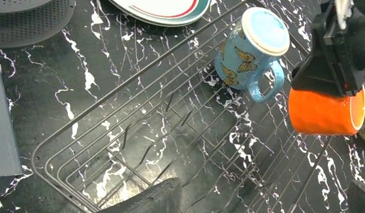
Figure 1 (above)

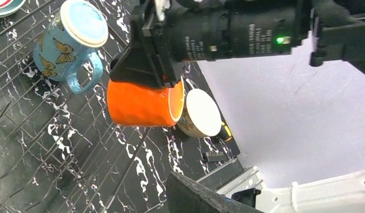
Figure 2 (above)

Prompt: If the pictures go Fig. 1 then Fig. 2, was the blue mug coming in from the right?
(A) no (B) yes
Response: B

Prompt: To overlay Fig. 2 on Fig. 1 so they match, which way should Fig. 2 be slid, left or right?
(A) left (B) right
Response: B

